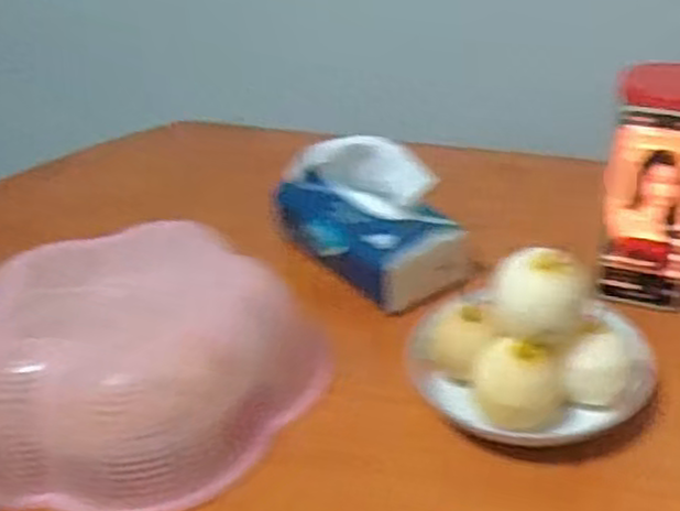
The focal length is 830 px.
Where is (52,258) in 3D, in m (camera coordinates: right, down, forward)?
(-0.211, 0.003, 0.658)

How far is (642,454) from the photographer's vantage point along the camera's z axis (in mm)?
538

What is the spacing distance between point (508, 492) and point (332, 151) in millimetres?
345

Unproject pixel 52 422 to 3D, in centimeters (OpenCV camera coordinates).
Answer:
(-18.1, 10.7, 56.1)

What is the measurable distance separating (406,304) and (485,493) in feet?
0.75

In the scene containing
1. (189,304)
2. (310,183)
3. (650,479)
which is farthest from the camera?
(310,183)

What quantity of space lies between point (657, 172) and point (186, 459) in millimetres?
412

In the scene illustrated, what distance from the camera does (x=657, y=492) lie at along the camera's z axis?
20.12 inches

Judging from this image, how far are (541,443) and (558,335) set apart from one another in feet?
0.24

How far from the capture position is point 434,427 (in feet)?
1.80

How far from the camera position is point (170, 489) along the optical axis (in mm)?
531

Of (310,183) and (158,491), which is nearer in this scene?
(158,491)

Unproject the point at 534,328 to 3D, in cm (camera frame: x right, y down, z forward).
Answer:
(12.9, 4.9, 53.7)

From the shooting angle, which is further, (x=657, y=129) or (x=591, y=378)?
(x=657, y=129)

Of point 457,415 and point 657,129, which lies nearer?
point 457,415

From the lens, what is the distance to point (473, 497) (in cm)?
51.0

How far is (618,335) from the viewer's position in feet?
1.83

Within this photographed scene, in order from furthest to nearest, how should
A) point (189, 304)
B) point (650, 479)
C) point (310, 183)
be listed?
point (310, 183) → point (189, 304) → point (650, 479)

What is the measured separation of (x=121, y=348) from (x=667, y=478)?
0.38 meters

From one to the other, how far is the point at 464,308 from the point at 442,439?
100mm

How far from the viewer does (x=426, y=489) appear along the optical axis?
1.686ft

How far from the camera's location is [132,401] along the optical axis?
579mm

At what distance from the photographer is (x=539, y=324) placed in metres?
0.54
